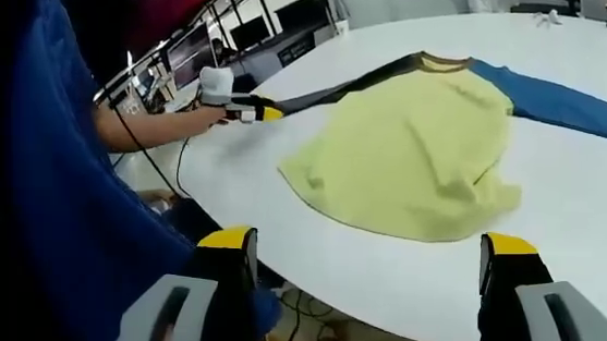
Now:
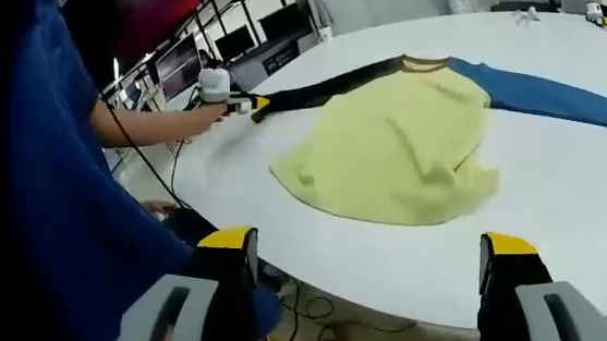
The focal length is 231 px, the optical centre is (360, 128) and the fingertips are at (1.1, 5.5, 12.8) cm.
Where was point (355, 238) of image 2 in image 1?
[364, 249]
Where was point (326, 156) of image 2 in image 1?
[337, 158]
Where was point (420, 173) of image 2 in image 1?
[437, 184]
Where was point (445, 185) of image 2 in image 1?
[465, 201]
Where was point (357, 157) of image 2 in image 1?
[371, 161]
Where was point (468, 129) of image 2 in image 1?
[489, 137]
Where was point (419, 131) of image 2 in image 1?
[437, 136]
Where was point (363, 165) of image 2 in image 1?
[376, 170]
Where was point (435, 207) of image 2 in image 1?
[451, 222]
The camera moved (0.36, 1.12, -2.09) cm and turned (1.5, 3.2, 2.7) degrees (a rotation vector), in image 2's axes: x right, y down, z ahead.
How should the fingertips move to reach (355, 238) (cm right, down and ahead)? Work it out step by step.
Match in image 1: (364, 249)
Lens distortion: too large to triangulate
Estimated depth ≈ 23.2 cm
Right of the camera ≈ -0.5 cm
Down from the camera ≈ 11.9 cm
From the fingertips = (right, down, depth) − fingertips = (-0.5, 11.9, 23.2) − (1.1, 5.5, 12.8) = (-1.6, 6.4, 10.4) cm
Would closing now pinch that exact spot? no
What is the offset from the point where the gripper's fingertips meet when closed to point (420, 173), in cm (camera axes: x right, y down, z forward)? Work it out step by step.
Match in image 1: (437, 184)
Lens distortion: too large to triangulate
Estimated depth ≈ 27.0 cm
Right of the camera ≈ 7.2 cm
Down from the camera ≈ 5.5 cm
From the fingertips = (right, down, depth) − fingertips = (7.2, 5.5, 27.0) − (1.1, 5.5, 12.8) = (6.1, 0.0, 14.2) cm
Would closing now pinch that exact spot? no
